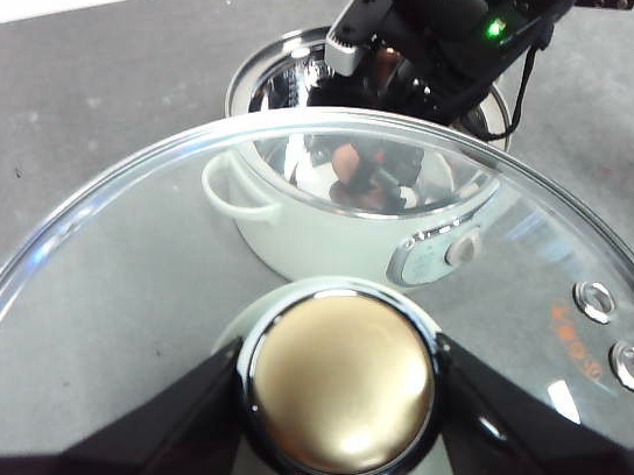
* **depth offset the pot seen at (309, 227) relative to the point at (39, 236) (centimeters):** 23
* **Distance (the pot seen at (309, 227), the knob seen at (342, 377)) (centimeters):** 30
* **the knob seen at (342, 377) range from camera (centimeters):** 10
